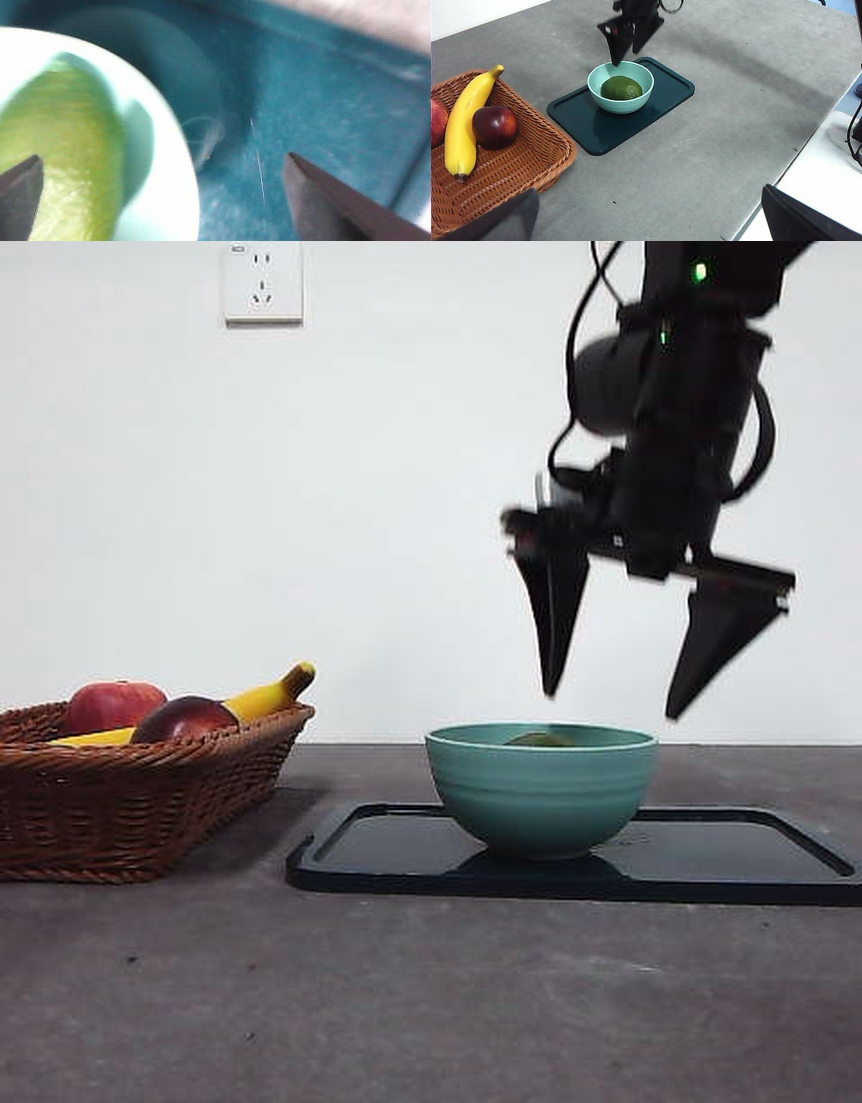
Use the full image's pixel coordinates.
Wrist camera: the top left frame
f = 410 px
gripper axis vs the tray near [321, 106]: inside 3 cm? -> no
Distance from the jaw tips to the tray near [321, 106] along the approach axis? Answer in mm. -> 48 mm
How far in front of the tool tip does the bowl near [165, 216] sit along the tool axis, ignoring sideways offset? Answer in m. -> 0.027 m
